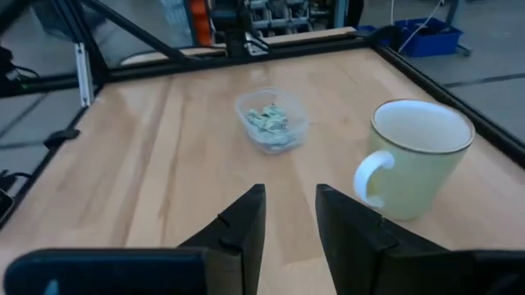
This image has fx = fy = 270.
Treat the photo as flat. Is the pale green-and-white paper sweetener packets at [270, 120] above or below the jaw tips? above
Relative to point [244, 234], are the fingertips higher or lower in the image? higher
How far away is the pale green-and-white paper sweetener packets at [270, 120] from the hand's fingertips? approximately 383 mm
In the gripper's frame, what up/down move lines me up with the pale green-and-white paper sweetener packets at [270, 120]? down by 65 mm
